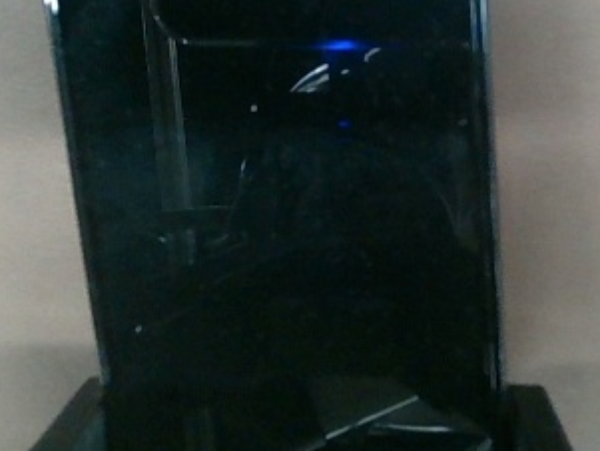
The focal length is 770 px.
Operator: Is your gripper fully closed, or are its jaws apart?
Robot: The dark jaw-like pieces at the bottom corners are apart, so it looks open rather than fully closed.
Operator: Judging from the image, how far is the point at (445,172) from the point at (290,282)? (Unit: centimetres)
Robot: 3.1 centimetres
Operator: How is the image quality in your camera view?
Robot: Dim, grainy and slightly blurry.
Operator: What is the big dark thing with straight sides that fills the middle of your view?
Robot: It is a glossy black slab that looks like a phone, though I can't be certain.
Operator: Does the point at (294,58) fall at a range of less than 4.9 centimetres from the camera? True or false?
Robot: False
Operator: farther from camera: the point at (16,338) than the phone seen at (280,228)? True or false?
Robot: True
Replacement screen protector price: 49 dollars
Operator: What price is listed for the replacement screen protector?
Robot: The replacement screen protector is listed at 49 dollars.
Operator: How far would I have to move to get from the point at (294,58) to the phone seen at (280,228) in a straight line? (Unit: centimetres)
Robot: 2.8 centimetres
